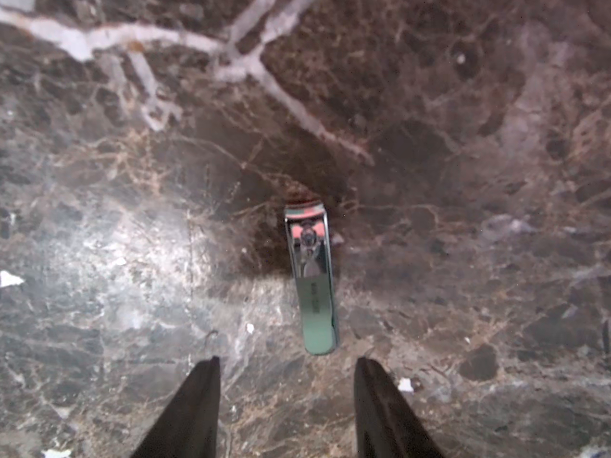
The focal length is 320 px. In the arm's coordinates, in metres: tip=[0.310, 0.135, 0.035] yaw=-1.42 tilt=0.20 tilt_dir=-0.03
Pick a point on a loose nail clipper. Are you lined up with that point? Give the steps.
Loose nail clipper: at (312, 281)
Spot straight below the gripper: (284, 323)
Offset right in the image ≈ 0.010 m
Offset up in the image ≈ 0.017 m
Image right, in the arm's axes = (cos(yaw), sin(yaw)) = (cos(-1.42), sin(-1.42)) = (0.150, -0.989)
Image up, in the arm's axes = (-sin(yaw), cos(yaw)) = (0.989, 0.150)
Move = offset right × image right + offset up × image up = 0.010 × (0.150, -0.989) + 0.017 × (0.989, 0.150) = (0.018, -0.007) m
Target = tip + move = (0.310, 0.135) + (0.018, -0.007) = (0.328, 0.128) m
Length of the move = √(0.018² + (-0.007)²) = 0.019 m
Lined up (within 0.02 m)? 0.019 < 0.02, so yes
